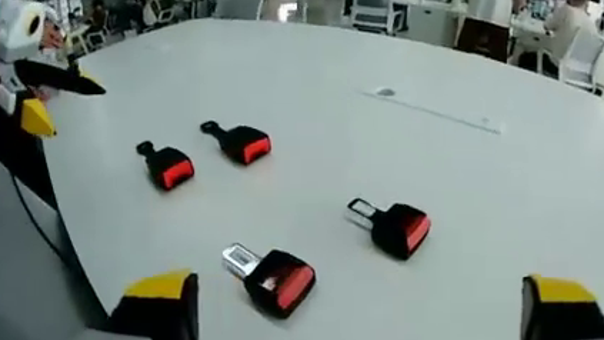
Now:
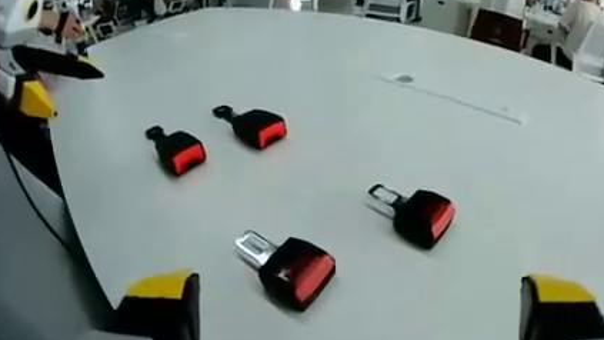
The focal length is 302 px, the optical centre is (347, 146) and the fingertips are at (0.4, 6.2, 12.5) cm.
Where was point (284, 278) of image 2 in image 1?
[268, 287]
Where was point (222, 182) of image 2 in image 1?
[209, 196]
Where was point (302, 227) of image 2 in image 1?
[284, 240]
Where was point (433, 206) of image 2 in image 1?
[408, 219]
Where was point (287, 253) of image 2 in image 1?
[270, 264]
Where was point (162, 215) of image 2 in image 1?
[152, 228]
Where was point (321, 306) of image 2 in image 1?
[303, 314]
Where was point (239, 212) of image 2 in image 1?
[225, 225]
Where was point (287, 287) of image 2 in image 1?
[271, 297]
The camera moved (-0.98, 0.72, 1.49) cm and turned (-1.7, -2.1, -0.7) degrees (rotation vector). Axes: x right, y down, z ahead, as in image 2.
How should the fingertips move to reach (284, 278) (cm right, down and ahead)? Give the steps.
In image 1: (268, 287)
Lens distortion: too large to triangulate
Depth by eye ≈ 20.3 cm
Right of the camera ≈ -4.6 cm
Down from the camera ≈ 9.7 cm
From the fingertips = (right, down, depth) - fingertips = (-4.6, 9.7, 20.3) - (0.4, 6.2, 12.5) = (-5.0, 3.5, 7.8) cm
Would closing now pinch that exact spot? no
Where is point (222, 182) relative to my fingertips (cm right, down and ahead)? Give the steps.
In image 1: (209, 196)
Lens distortion: too large to triangulate
Depth by eye ≈ 32.7 cm
Right of the camera ≈ -14.6 cm
Down from the camera ≈ 4.1 cm
From the fingertips = (right, down, depth) - fingertips = (-14.6, 4.1, 32.7) - (0.4, 6.2, 12.5) = (-15.0, -2.1, 20.2) cm
Would closing now pinch that exact spot? no
